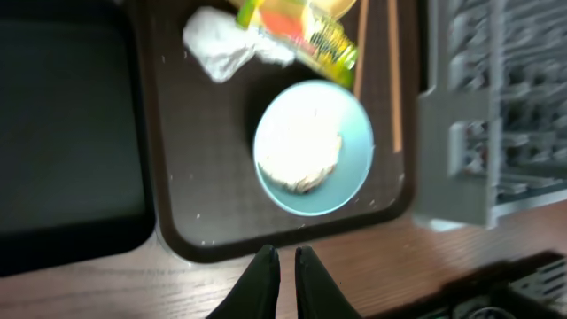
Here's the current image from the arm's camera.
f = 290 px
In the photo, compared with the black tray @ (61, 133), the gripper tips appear lower.
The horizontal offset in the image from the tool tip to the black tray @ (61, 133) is 17.4 cm left.
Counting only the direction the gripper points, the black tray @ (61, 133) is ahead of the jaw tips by 13.7 cm.
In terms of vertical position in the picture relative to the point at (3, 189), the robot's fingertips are further down.
